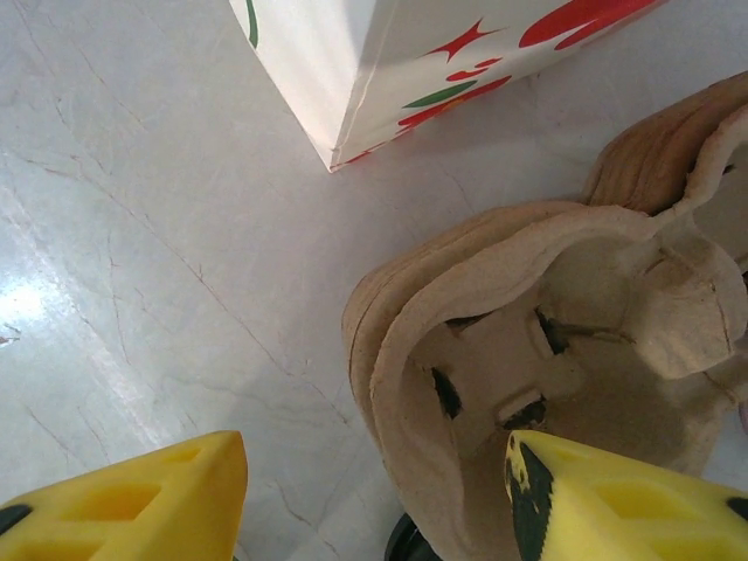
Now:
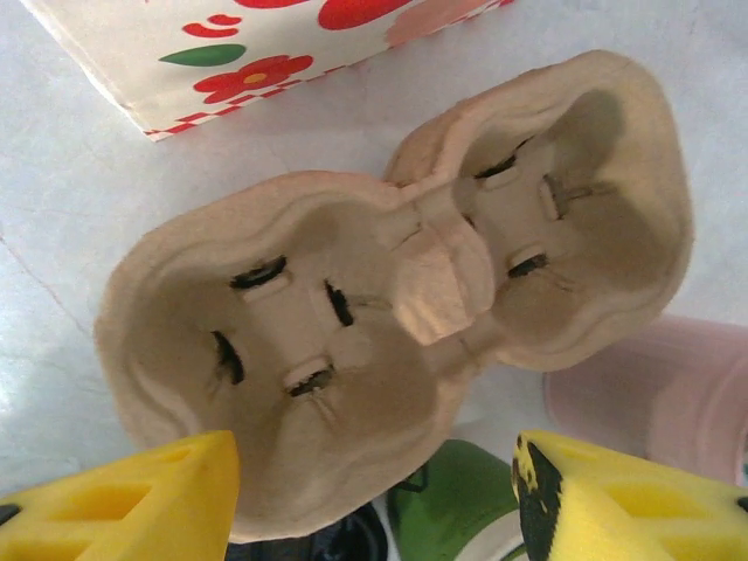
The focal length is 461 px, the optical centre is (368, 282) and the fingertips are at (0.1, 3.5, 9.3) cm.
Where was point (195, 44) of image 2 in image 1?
[441, 88]
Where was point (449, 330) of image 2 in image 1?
[705, 364]
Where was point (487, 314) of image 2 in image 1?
[738, 344]
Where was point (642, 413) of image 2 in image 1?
out of view
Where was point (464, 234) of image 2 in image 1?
[722, 259]
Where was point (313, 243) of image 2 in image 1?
[542, 277]
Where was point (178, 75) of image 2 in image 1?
[401, 116]
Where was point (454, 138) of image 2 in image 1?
[713, 155]
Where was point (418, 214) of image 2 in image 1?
[659, 239]
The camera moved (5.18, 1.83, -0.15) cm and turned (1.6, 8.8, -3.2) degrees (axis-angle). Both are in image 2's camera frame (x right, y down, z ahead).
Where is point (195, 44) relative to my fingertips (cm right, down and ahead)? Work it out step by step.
In image 1: (441, 88)
Lens distortion: small
Without the rotation = (441, 88) rotated by (-1.6, -8.8, 3.2) degrees = (379, 108)
Disparity in x = 379 − 195 = 184 px
Pixels from centre = 379 − 368 = 11 px
Depth = (focal length × move right − pixels from centre × move ahead) / disparity = (461 × 5.18 − 11 × (-0.15)) / 184 = (2387.98 − (-1.65)) / 184 = 2389.63 / 184 = 13.0 cm
Right of the camera = (x − centre x) × depth / focal length = (195 − 368) × 13.0 / 461 = -4.9 cm
Down from the camera = (y − centre y) × depth / focal length = (44 − 282) × 13.0 / 461 = -6.7 cm
From the fingertips = (right, down, depth) − fingertips = (-4.9, -6.7, 13.0) − (0.1, 3.5, 9.3) = (-5.0, -10.2, 3.7) cm
Is that point where the fingertips would close? no
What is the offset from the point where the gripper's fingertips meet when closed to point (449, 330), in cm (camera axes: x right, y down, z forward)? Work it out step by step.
In image 1: (705, 364)
Lens distortion: small
Without the rotation = (705, 364) rotated by (-1.6, -8.8, 3.2) degrees = (603, 385)
Disparity in x = 603 − 449 = 154 px
Pixels from centre = 603 − 368 = 235 px
Depth = (focal length × move right − pixels from centre × move ahead) / disparity = (461 × 5.18 − 235 × (-0.15)) / 154 = (2387.98 − (-35.25)) / 154 = 2423.23 / 154 = 15.7 cm
Right of the camera = (x − centre x) × depth / focal length = (449 − 368) × 15.7 / 461 = 2.8 cm
Down from the camera = (y − centre y) × depth / focal length = (330 − 282) × 15.7 / 461 = 1.6 cm
From the fingertips = (right, down, depth) − fingertips = (2.8, 1.6, 15.7) − (0.1, 3.5, 9.3) = (2.7, -1.9, 6.4) cm
Is that point where the fingertips would close? no
